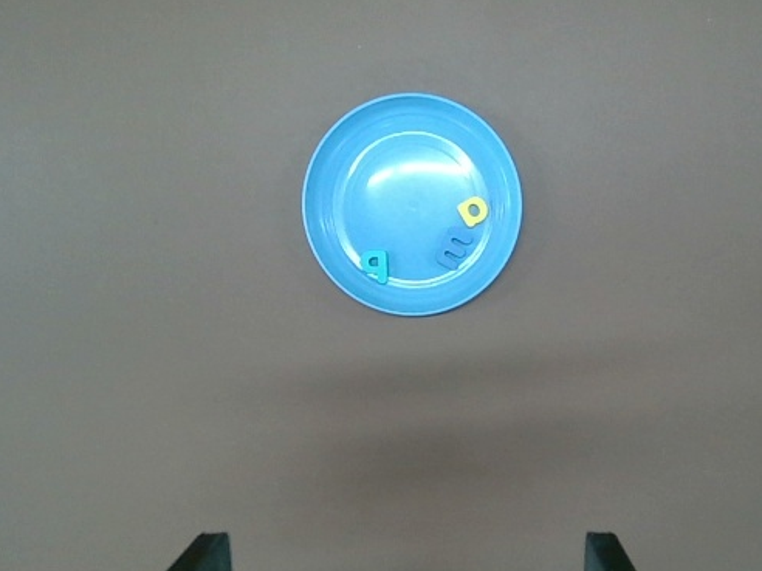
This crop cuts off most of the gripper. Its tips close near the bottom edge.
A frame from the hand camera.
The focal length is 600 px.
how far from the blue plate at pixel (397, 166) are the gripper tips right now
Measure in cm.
approx. 43.7 centimetres

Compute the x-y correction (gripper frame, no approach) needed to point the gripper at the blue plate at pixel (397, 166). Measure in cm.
3.7 centimetres to the left, 16.8 centimetres up

